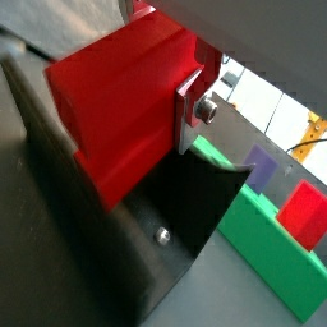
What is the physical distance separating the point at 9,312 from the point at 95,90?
2.57 inches

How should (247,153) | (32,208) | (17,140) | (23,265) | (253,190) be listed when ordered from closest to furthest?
1. (23,265)
2. (32,208)
3. (17,140)
4. (253,190)
5. (247,153)

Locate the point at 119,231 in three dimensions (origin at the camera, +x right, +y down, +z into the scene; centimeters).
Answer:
(-2.4, 3.1, 11.9)

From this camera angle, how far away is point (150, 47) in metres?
0.090

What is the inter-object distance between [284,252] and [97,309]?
22.3 centimetres

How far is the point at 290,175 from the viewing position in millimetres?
498

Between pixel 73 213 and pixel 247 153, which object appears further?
pixel 247 153

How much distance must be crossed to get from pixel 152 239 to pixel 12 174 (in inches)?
3.45

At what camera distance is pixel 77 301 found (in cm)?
8.3

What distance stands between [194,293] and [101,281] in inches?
2.77

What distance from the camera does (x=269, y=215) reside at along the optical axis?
0.782 ft

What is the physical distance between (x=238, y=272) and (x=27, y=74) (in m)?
0.272

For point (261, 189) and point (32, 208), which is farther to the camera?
point (261, 189)

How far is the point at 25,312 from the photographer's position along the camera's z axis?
7.0 cm

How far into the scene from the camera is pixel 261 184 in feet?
1.073

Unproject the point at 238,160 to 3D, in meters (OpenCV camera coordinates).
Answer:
(0.216, -0.007, 0.546)

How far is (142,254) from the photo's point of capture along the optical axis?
0.389 ft

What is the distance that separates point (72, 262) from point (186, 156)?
9.7cm

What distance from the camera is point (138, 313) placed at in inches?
3.34

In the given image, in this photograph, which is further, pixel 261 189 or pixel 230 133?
pixel 230 133

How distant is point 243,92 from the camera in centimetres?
206.9

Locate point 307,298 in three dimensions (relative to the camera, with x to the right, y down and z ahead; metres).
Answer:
(0.163, 0.112, 0.219)

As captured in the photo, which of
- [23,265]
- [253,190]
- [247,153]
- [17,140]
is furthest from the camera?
[247,153]
